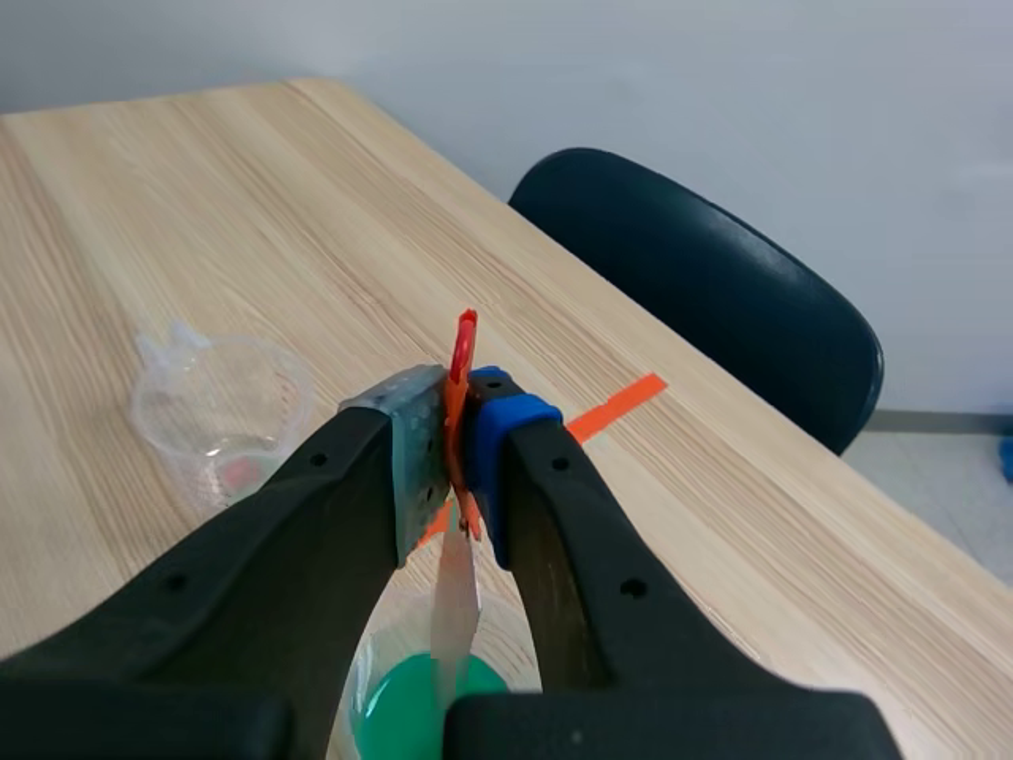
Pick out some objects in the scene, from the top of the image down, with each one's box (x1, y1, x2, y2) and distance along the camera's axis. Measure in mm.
1. dark green chair: [510, 149, 883, 453]; 594 mm
2. clear plastic cup: [131, 323, 312, 516]; 420 mm
3. orange tape strip: [416, 374, 666, 548]; 484 mm
4. clear plastic cup: [329, 589, 541, 760]; 350 mm

